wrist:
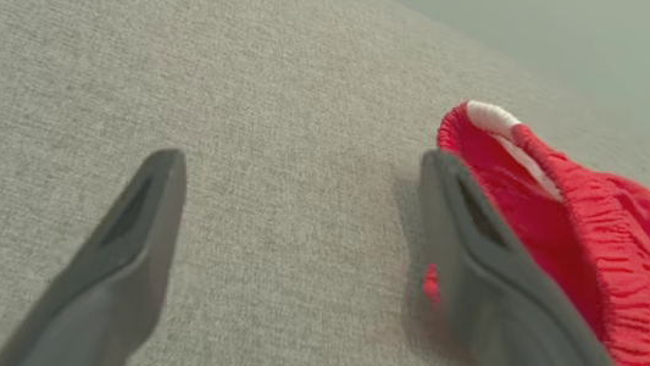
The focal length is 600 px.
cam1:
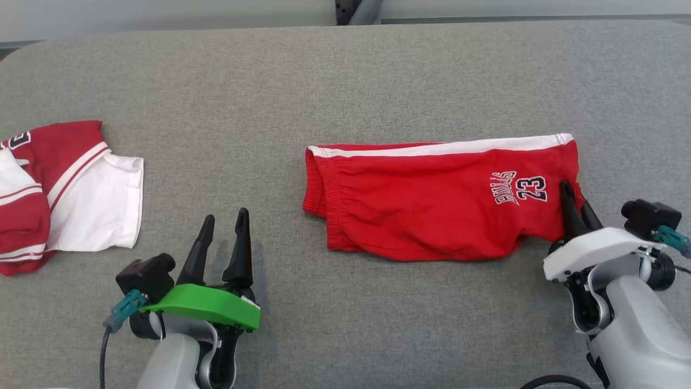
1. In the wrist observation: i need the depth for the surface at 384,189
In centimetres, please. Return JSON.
{"estimate_cm": 23.4}
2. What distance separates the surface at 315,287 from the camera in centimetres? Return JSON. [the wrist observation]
{"estimate_cm": 18.8}
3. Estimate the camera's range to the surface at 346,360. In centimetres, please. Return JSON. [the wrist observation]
{"estimate_cm": 17.8}
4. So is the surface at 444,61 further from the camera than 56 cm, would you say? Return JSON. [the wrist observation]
{"estimate": false}
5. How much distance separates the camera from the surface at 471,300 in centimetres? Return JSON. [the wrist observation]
{"estimate_cm": 8.8}
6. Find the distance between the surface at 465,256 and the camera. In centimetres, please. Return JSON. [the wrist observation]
{"estimate_cm": 8.8}
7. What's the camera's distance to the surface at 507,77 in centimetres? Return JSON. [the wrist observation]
{"estimate_cm": 39.8}
